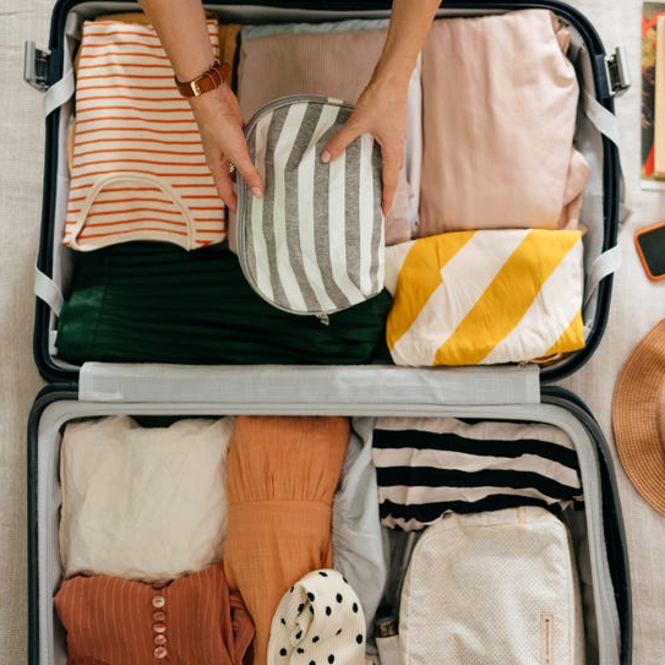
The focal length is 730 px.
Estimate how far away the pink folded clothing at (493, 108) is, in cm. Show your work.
Edges: (503, 13), (503, 229)
Real size ≈ 32.0 cm
Apparent size = 229 - 13 = 216 px
Distance = focal length * real size / apparent size = 730 * 32.0 / 216 = 108.1 cm
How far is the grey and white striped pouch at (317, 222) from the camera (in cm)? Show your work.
Edges: (307, 96), (307, 316)
Real size ≈ 28.8 cm
Apparent size = 316 - 96 = 220 px
Distance = focal length * real size / apparent size = 730 * 28.8 / 220 = 95.6 cm
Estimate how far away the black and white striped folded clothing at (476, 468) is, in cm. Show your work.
Edges: (376, 477), (581, 478)
Real size ≈ 30.6 cm
Apparent size = sqrt((581 - 376)^2 + (478 - 477)^2) = 205 px
Distance = focal length * real size / apparent size = 730 * 30.6 / 205 = 109.0 cm
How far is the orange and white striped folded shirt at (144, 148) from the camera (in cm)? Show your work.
Edges: (132, 15), (132, 241)
Real size ≈ 33.4 cm
Apparent size = 241 - 15 = 226 px
Distance = focal length * real size / apparent size = 730 * 33.4 / 226 = 107.9 cm
